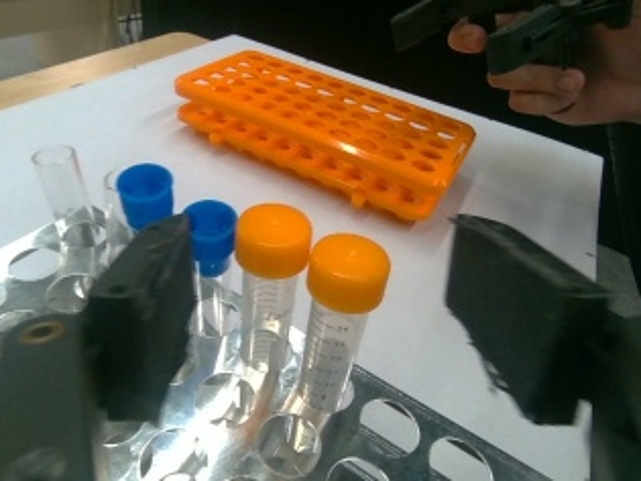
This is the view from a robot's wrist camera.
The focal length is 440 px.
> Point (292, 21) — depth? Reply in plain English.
The range from the camera to point (292, 21) is 122 centimeters.
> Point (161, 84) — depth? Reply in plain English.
The range from the camera to point (161, 84) is 47 centimeters.
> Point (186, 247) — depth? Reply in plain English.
The range from the camera to point (186, 247) is 9 centimeters.
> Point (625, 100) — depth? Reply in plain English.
The range from the camera to point (625, 100) is 34 centimeters.
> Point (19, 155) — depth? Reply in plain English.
The range from the camera to point (19, 155) is 33 centimeters.
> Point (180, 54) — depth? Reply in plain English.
The range from the camera to point (180, 54) is 55 centimeters.
